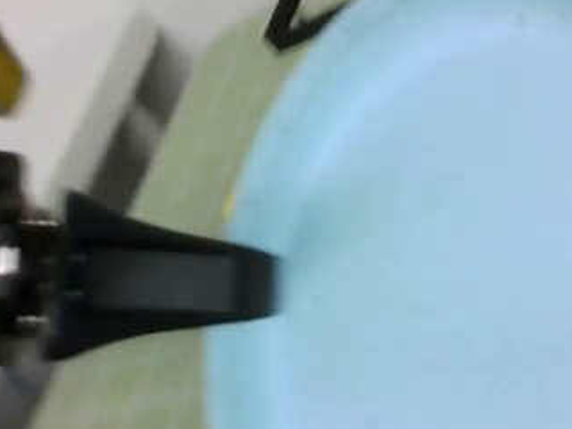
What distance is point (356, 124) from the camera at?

about 0.381 m

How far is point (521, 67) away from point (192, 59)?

about 0.762 m

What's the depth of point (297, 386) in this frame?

about 0.373 m

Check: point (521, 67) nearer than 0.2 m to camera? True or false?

false

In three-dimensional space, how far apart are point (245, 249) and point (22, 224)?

about 0.077 m

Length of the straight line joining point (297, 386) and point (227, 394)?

about 0.026 m

